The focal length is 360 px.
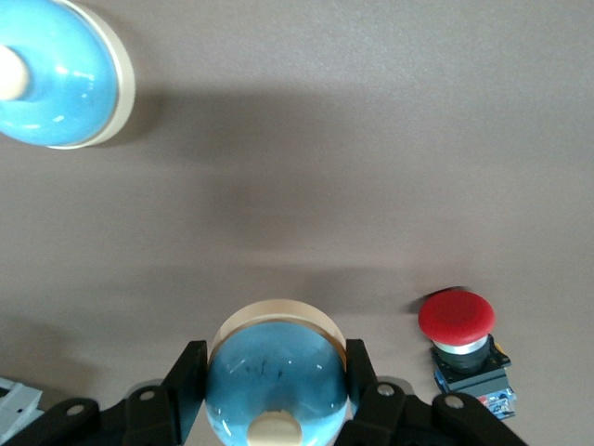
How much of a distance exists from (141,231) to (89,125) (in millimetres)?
62

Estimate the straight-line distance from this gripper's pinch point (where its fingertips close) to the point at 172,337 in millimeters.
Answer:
86

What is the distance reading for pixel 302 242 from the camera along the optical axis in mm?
196

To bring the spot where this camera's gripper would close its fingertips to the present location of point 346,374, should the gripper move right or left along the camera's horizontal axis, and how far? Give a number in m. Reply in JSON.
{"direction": "right", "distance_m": 0.030}

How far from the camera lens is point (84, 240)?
195 mm

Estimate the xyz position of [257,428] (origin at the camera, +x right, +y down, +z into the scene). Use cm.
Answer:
(-1.5, 7.1, 12.5)

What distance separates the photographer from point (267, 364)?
0.132 m

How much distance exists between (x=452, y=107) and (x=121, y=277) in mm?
197

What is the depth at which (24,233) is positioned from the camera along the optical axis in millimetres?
193

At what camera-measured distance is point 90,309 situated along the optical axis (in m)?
0.210

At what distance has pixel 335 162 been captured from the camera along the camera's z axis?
0.181 metres

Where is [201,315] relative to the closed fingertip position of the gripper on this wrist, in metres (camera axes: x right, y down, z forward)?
(-0.047, -0.006, 0.048)

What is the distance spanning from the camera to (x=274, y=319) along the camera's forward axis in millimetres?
149

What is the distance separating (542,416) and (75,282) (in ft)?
1.024

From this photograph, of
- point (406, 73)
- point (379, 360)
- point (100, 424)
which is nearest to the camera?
point (100, 424)

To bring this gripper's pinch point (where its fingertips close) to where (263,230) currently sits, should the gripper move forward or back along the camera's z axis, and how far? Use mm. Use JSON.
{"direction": "forward", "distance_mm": 30}

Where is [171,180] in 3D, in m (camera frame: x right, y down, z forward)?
(-0.066, -0.022, 0.184)

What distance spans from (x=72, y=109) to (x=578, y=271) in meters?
0.269

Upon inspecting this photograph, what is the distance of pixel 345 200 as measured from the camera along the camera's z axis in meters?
0.188

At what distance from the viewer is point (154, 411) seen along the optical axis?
0.103m

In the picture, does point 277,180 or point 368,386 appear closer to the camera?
point 368,386

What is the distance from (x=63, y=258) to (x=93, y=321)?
42 mm

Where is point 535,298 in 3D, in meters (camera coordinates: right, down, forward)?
(0.140, 0.044, 0.210)

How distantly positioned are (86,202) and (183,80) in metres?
0.082

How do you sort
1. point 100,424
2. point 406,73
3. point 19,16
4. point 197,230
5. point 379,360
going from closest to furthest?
point 100,424 → point 19,16 → point 406,73 → point 197,230 → point 379,360

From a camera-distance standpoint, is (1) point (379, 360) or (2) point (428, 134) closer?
(2) point (428, 134)

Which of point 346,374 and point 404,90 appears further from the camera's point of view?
point 404,90
